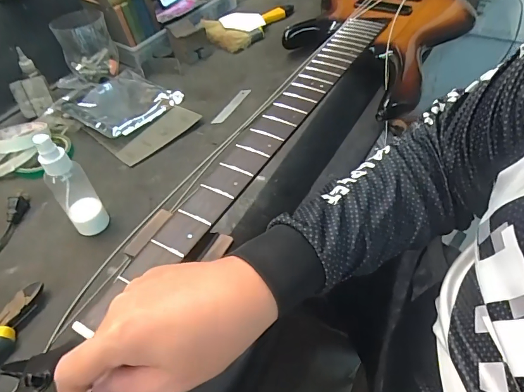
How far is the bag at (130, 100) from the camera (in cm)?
63.7
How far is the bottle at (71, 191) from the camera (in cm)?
42.0
